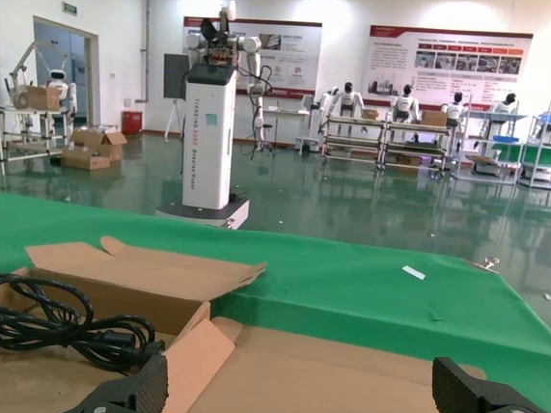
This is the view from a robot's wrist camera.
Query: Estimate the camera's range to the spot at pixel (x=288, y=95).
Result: 21.3ft
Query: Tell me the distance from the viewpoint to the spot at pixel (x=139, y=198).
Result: 12.2ft
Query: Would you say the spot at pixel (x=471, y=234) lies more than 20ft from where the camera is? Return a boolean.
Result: false
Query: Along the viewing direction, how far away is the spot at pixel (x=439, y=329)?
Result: 1.6ft
